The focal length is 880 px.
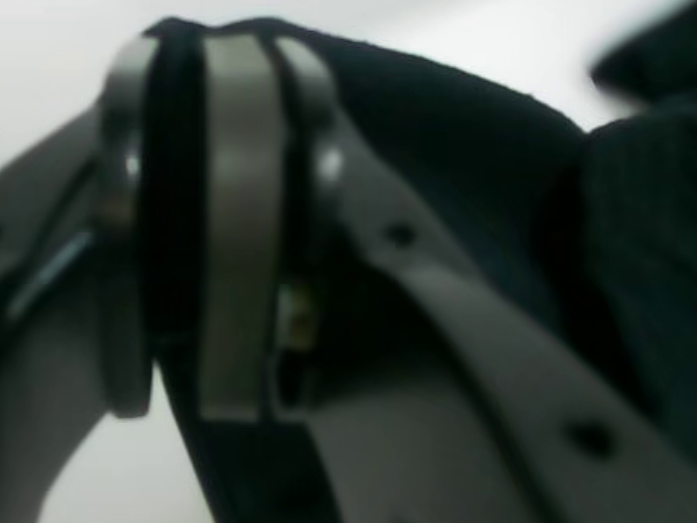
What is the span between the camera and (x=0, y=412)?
0.256 feet

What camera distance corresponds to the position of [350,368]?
9.5cm

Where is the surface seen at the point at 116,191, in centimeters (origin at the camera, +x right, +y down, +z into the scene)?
(-2.5, -0.7, 9.0)

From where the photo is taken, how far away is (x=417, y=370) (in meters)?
0.08

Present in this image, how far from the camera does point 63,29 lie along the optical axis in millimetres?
540

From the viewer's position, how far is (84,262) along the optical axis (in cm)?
8.7

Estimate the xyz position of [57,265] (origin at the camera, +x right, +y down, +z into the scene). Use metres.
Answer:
(-0.028, 0.000, 0.083)

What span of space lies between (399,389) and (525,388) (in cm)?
1.6

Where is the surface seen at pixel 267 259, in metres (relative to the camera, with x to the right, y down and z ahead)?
(-0.009, 0.000, 0.097)

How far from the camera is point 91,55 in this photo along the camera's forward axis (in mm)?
557

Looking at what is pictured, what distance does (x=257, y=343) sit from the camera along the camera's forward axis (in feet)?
0.33

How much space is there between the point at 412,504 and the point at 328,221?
0.03m

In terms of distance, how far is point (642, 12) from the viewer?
1.553ft

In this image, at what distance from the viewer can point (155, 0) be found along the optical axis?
549mm

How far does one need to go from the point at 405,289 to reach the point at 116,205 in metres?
0.03
